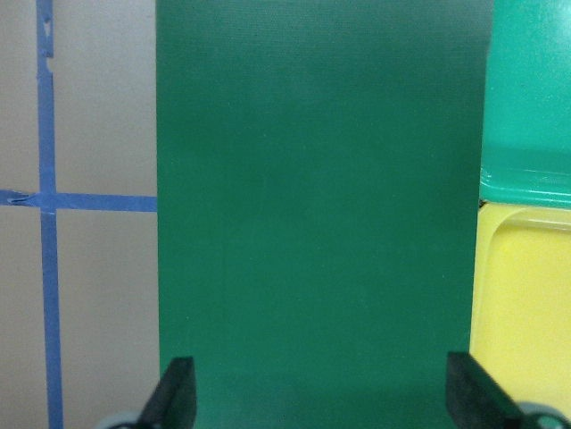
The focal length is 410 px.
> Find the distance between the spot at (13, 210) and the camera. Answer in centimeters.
About 26.4 cm
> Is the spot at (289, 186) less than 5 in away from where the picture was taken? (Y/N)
N
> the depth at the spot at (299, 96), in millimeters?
About 186 mm
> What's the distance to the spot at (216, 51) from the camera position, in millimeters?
About 184 mm
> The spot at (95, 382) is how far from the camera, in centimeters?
About 27.5 cm
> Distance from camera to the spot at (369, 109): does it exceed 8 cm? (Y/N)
Y
